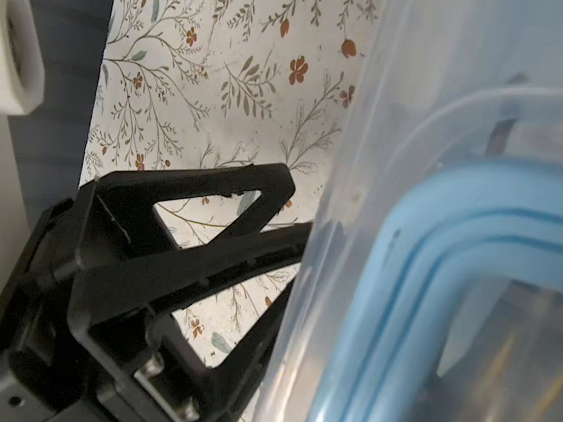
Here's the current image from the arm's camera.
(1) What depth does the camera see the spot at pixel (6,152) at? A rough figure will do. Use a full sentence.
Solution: The distance between the lens and the spot at pixel (6,152) is 129 mm.
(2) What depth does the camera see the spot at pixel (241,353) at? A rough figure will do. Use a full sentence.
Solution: The distance between the lens and the spot at pixel (241,353) is 132 mm.
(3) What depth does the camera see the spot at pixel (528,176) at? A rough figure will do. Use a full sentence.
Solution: The distance between the lens and the spot at pixel (528,176) is 66 mm.
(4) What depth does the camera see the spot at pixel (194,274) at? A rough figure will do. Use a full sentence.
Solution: The distance between the lens and the spot at pixel (194,274) is 111 mm.
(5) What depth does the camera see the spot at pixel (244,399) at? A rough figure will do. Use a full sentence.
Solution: The distance between the lens and the spot at pixel (244,399) is 128 mm.
